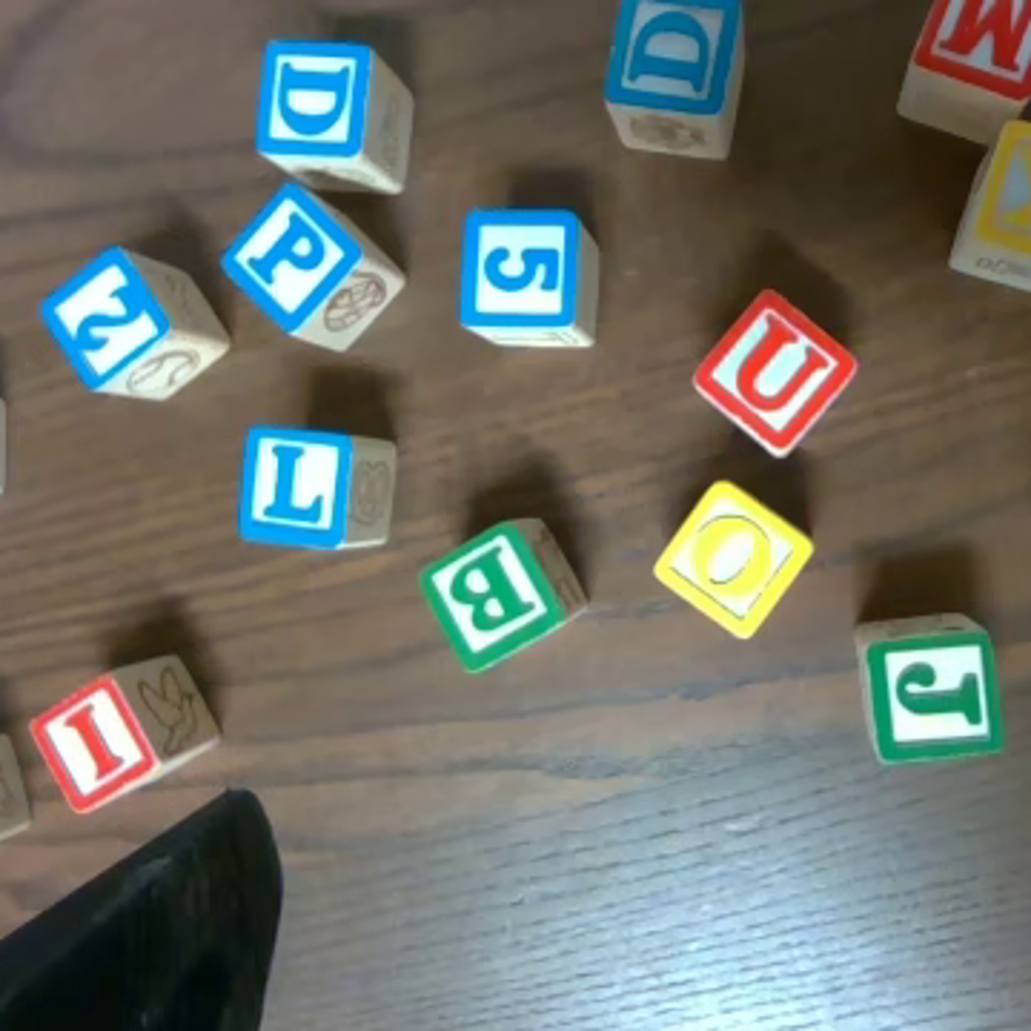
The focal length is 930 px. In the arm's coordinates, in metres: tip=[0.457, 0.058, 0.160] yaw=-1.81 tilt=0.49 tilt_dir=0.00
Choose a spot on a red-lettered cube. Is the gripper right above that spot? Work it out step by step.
Red-lettered cube: pixel (777, 370)
Going straight down, the gripper lands at: (734, 662)
Gap right in the picture: about 0.012 m
Gap up in the picture: about 0.076 m
Picture right, in the arm's axes = (cos(yaw), sin(yaw)) = (cos(-1.81), sin(-1.81)) = (-0.237, -0.972)
Picture up, in the arm's axes = (-sin(yaw), cos(yaw)) = (0.972, -0.237)
Move = gap right * picture right + gap up * picture up = 0.012 * (-0.237, -0.972) + 0.076 * (0.972, -0.237) = (0.071, -0.030) m
New position = tip + move = (0.457, 0.058) + (0.071, -0.030) = (0.528, 0.028) m
Length of the move = sqrt(0.071^2 + (-0.030)^2) = 0.077 m
Lined up (within 0.02 m)? 0.077 >= 0.02, so no
